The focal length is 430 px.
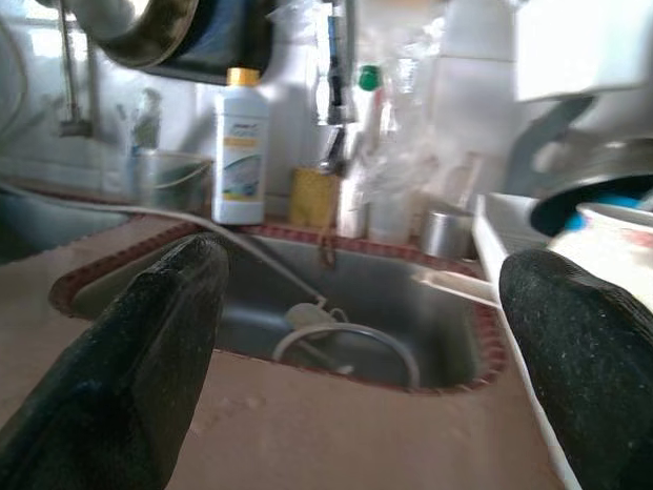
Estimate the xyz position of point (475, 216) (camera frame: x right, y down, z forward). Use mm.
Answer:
(202, -39, 569)

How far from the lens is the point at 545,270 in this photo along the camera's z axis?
0.086m

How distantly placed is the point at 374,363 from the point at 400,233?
19.5 cm

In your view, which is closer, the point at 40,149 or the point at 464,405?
the point at 464,405

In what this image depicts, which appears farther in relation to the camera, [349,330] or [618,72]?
[349,330]

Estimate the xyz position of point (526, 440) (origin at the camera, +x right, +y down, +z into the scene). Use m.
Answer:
(0.124, 0.121, 0.261)

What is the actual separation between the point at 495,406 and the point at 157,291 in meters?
0.282

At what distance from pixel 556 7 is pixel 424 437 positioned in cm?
34.9

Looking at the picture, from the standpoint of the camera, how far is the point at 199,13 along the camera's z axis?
599mm

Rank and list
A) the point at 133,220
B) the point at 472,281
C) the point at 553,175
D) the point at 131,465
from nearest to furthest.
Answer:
the point at 131,465, the point at 472,281, the point at 553,175, the point at 133,220

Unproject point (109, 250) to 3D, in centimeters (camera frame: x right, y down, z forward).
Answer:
(-25.5, 0.7, 49.9)

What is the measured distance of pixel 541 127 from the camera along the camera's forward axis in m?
0.539

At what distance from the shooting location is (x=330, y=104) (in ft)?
1.504

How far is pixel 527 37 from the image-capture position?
43.9 centimetres

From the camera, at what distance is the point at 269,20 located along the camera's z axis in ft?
2.035

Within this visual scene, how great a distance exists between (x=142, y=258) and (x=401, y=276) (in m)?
0.346

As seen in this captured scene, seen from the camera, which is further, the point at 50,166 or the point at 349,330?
the point at 50,166

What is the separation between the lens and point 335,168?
1.978 feet

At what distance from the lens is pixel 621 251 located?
25.3 centimetres

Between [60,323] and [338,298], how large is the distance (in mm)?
381

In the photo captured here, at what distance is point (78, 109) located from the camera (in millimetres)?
727

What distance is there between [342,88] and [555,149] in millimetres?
316

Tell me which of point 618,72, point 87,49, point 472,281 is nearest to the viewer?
point 618,72
